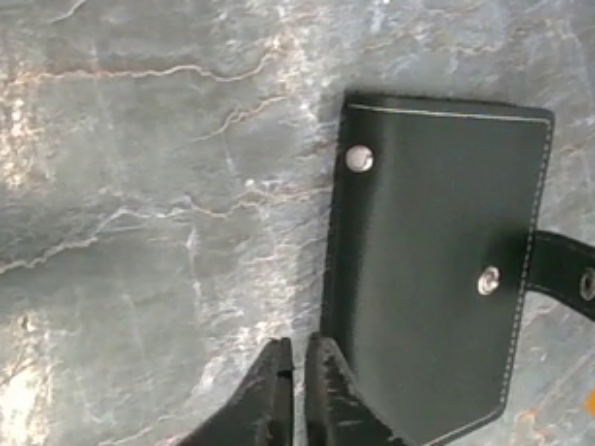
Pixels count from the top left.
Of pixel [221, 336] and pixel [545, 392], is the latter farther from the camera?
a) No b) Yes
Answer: b) Yes
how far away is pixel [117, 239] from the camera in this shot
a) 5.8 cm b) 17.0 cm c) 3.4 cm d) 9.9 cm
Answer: b) 17.0 cm
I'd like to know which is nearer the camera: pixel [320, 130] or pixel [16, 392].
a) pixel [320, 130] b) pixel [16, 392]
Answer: b) pixel [16, 392]
